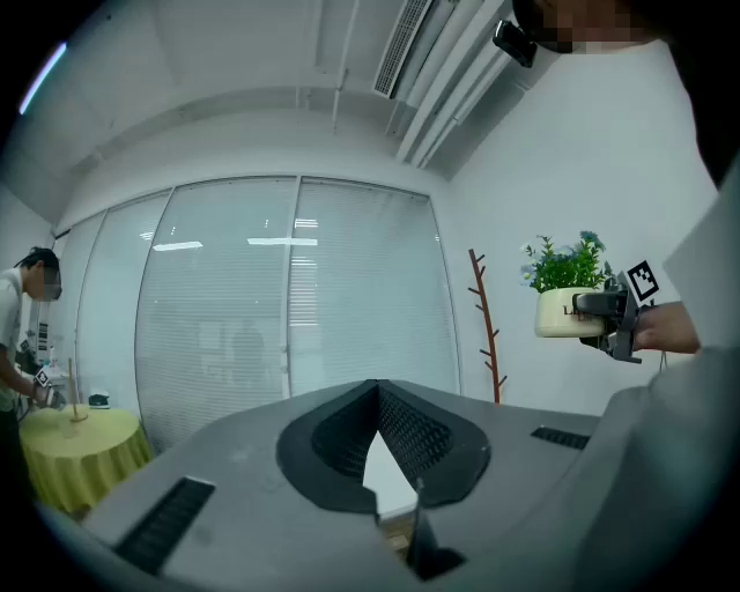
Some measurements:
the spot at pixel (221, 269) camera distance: 77.7 cm.
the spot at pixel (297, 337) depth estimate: 84.3 cm.
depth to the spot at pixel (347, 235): 103.0 cm.
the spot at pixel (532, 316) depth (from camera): 76.5 cm.
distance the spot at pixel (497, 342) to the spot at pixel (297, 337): 121.9 cm.
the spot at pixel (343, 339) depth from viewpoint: 90.6 cm.
